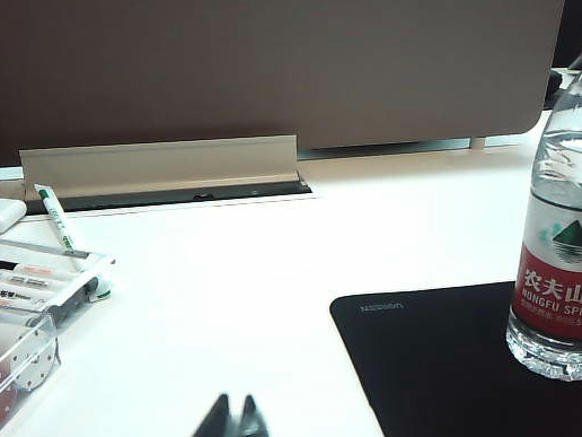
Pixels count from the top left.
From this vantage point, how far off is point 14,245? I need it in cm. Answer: I'd estimate 45.8 cm.
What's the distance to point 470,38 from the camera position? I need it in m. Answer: 0.751 m or so.
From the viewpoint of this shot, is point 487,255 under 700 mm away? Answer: Yes.
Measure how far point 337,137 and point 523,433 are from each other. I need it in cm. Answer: It's about 53.5 cm.
